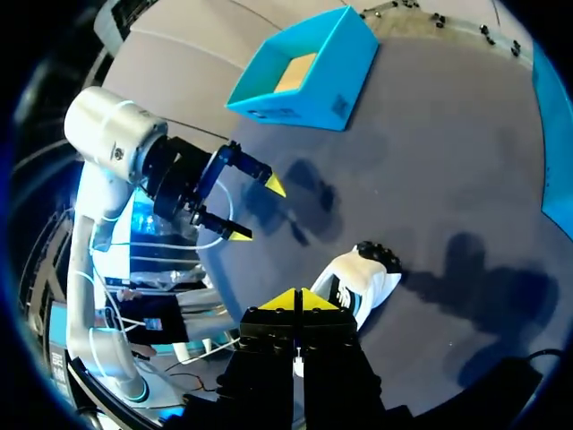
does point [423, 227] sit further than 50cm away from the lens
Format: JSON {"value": false}
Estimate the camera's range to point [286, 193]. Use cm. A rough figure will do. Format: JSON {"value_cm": 44}
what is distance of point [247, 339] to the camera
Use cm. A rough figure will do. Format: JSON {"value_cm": 7}
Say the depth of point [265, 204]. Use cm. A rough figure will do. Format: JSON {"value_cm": 49}
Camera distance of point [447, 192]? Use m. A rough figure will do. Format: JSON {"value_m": 0.21}
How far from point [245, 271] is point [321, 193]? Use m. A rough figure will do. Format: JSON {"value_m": 0.32}
